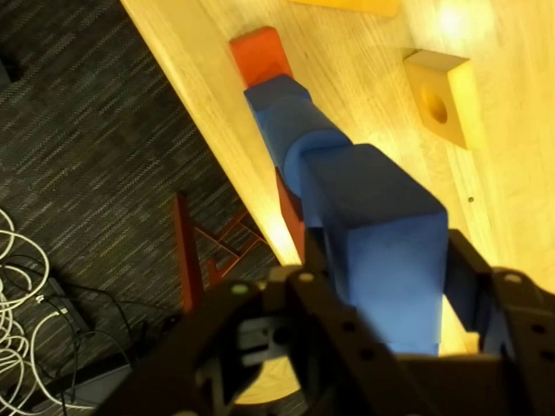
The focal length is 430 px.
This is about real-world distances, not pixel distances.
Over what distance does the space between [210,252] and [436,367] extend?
1445 millimetres

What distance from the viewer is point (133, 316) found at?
1.586 metres

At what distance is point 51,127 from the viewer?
1275 mm

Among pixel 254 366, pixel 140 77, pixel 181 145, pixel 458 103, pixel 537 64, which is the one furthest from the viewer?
pixel 181 145

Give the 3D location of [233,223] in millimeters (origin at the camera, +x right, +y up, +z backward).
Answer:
(-132, -46, -1322)

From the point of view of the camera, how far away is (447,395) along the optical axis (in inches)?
3.22

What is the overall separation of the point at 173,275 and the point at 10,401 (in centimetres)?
72.4

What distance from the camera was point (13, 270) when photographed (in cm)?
140.9

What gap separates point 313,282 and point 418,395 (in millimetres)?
53

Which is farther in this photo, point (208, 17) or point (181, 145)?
point (181, 145)

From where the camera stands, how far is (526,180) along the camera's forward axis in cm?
48.0

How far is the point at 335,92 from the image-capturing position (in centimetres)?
39.0

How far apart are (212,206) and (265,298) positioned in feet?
4.483

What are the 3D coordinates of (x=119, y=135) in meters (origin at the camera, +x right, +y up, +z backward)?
(-0.473, 0.219, -1.321)

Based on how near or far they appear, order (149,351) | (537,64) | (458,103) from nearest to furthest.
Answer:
(458,103), (537,64), (149,351)

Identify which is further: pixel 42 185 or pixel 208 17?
pixel 42 185

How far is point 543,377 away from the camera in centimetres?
7.5

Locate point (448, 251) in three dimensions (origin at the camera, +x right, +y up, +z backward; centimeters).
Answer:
(6.4, -1.6, -15.5)

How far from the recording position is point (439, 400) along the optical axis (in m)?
0.081

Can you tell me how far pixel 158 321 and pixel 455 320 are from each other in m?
1.279

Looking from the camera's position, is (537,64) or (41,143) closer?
(537,64)

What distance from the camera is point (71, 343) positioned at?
60.97 inches

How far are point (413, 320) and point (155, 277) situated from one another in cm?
147.9
